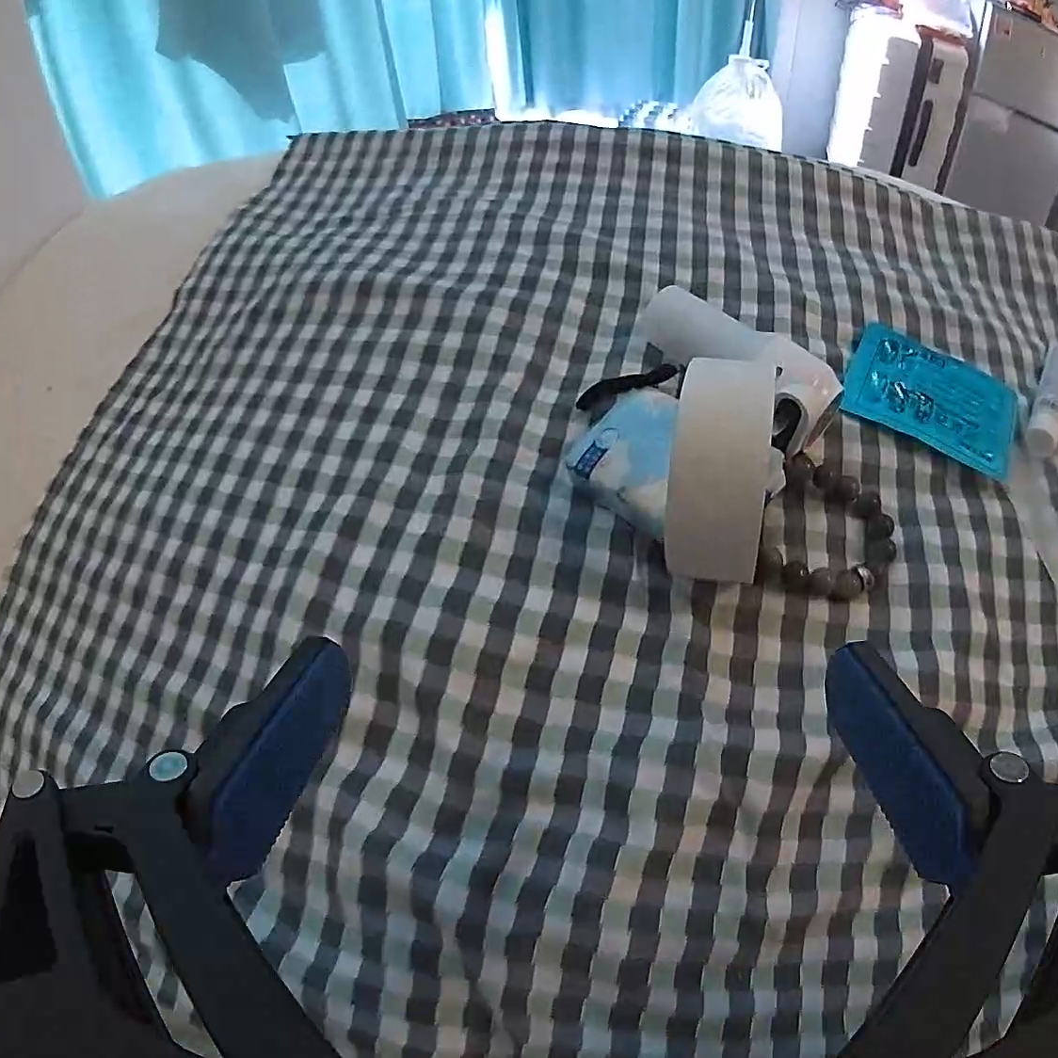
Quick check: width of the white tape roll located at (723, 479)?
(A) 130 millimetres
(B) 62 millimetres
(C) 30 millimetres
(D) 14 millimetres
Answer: (C) 30 millimetres
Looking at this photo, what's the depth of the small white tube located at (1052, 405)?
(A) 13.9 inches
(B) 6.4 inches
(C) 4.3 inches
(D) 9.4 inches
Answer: (D) 9.4 inches
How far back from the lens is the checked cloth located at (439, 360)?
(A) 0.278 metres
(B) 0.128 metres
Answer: (A) 0.278 metres
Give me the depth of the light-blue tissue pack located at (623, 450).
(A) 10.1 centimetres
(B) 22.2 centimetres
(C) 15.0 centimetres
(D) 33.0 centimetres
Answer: (B) 22.2 centimetres
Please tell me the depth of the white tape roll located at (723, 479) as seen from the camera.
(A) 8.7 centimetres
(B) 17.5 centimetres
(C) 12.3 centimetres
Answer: (B) 17.5 centimetres
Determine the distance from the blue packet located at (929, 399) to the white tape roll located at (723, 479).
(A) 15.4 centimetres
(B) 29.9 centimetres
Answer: (A) 15.4 centimetres
